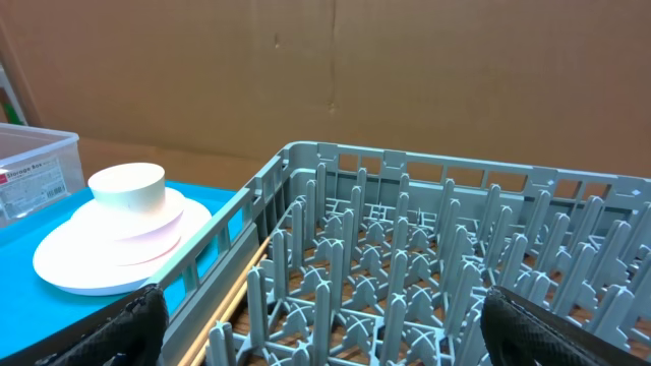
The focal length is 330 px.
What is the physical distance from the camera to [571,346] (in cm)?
6.2

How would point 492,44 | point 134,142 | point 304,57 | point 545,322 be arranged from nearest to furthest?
point 545,322
point 492,44
point 304,57
point 134,142

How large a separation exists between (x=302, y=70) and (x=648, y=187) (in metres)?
0.498

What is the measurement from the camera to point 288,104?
61.7 centimetres

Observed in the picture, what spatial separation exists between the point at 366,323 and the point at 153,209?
0.259 metres

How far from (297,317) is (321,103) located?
409mm

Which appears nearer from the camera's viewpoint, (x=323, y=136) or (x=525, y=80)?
(x=525, y=80)

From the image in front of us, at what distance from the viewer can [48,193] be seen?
451 mm

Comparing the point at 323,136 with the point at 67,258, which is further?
the point at 323,136

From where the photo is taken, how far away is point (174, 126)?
718 mm

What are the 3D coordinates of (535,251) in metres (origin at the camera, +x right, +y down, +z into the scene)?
(0.259, 0.085, 0.398)

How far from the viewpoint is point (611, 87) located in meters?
0.462

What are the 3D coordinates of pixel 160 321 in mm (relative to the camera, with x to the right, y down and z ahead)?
(-46, 39, 92)

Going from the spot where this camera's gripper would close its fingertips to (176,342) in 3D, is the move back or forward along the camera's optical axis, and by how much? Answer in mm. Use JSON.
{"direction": "forward", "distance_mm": 141}

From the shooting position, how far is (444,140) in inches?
22.15

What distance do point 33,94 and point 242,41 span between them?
62.3 centimetres

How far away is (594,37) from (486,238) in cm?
31.6

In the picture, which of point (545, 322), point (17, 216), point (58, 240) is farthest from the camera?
point (17, 216)

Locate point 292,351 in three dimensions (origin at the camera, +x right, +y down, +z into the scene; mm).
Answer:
(-24, 133, 257)

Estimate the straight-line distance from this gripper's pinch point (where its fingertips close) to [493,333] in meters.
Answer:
0.047

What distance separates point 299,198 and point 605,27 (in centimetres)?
47.3

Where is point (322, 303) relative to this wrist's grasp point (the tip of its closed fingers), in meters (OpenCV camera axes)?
(0.000, 0.054, 0.145)

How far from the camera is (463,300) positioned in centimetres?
26.9

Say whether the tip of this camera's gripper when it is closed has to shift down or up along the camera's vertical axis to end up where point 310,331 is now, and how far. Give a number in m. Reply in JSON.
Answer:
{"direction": "down", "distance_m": 0.095}

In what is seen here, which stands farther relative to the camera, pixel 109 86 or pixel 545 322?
pixel 109 86

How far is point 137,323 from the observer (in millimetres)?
81

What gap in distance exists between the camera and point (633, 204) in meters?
0.376
